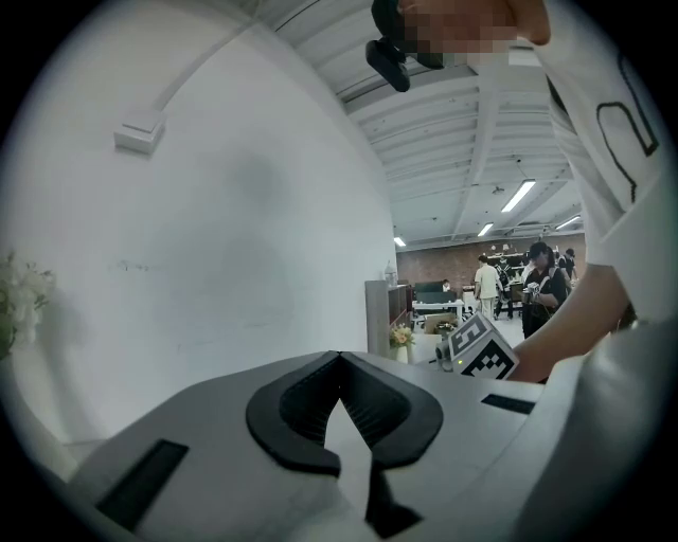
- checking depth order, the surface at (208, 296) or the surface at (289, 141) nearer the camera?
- The surface at (208, 296).
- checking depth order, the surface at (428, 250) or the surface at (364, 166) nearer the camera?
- The surface at (364, 166).
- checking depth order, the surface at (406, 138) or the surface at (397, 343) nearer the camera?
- The surface at (397, 343).
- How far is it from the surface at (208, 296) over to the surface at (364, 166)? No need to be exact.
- About 5 feet.
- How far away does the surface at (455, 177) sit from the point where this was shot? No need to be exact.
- About 7 feet.
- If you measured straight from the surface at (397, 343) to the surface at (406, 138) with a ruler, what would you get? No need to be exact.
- About 7 feet.
